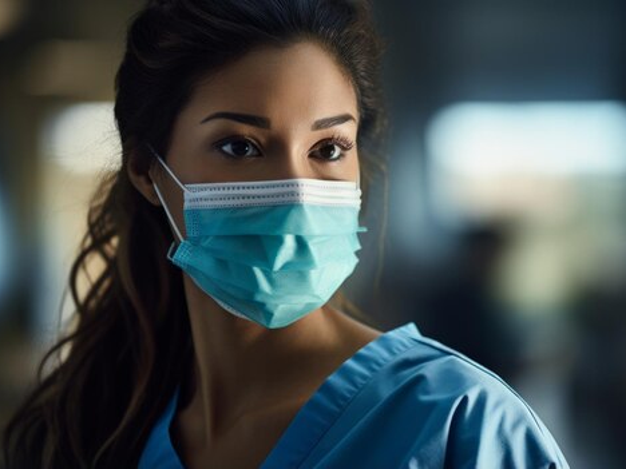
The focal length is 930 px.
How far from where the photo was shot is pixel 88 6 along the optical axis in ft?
10.6

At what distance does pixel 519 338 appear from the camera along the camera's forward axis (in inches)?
118

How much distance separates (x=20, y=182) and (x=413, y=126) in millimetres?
1377

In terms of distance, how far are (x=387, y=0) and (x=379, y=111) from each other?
5.34ft

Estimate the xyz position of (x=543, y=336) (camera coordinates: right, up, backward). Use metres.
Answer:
(0.75, -0.33, -2.99)

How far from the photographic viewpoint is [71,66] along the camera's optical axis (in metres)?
3.26

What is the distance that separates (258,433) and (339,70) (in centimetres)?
52

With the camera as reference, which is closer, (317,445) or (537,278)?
(317,445)

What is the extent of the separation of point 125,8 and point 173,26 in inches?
81.6

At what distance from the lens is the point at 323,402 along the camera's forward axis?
1206 millimetres

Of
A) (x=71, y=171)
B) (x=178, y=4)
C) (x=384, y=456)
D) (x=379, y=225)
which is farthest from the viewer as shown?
(x=71, y=171)

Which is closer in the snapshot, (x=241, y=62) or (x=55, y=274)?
(x=241, y=62)

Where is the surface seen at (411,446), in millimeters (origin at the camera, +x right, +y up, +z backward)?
(114, -246, -1068)

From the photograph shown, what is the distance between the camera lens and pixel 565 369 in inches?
117

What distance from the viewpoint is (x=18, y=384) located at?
10.9ft

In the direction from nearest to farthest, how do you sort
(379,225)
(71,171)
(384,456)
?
(384,456) → (379,225) → (71,171)

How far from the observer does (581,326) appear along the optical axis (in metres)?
2.98

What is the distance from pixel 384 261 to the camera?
9.90 feet

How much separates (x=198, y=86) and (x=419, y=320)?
188cm

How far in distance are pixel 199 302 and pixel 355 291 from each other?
5.35ft

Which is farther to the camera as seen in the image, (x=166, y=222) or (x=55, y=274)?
(x=55, y=274)

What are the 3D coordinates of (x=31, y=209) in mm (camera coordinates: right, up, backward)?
(-978, 88, -3259)

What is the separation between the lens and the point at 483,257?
9.81 ft
